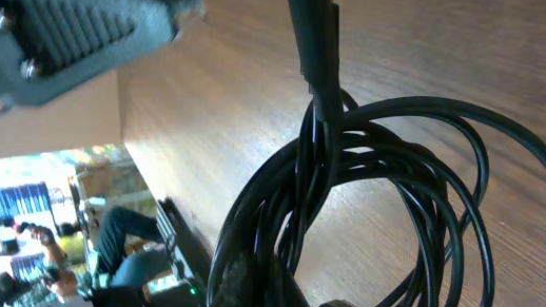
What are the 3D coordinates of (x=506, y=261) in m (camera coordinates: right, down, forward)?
(0.112, 0.052, 0.167)

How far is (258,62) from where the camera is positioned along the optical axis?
0.310 metres

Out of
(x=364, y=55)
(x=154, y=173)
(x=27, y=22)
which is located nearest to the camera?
(x=27, y=22)

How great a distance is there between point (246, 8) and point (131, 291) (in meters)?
0.363

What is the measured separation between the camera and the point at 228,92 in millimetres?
367

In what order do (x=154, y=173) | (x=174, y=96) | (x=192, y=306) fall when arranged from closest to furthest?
1. (x=192, y=306)
2. (x=174, y=96)
3. (x=154, y=173)

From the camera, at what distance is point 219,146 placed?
0.406 m

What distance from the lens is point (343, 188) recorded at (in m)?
0.248

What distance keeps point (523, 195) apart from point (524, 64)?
0.058m

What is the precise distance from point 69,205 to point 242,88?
252.3 cm

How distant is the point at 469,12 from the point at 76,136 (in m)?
0.863

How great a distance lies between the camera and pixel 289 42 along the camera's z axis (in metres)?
0.271

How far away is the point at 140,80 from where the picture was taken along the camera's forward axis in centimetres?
65.4

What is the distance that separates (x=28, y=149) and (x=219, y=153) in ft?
1.984

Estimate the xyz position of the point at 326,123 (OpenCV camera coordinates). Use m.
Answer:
(0.013, -0.007, 0.086)

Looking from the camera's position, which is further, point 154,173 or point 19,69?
point 154,173

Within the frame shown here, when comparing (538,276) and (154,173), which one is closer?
(538,276)

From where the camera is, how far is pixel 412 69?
18.9 centimetres

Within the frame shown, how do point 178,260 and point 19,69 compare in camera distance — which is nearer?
point 19,69

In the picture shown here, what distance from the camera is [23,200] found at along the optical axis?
2.290m

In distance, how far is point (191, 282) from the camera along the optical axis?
474mm

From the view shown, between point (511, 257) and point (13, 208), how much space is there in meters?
2.825

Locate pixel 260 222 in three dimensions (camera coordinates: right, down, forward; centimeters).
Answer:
(-0.3, 1.9, 9.5)
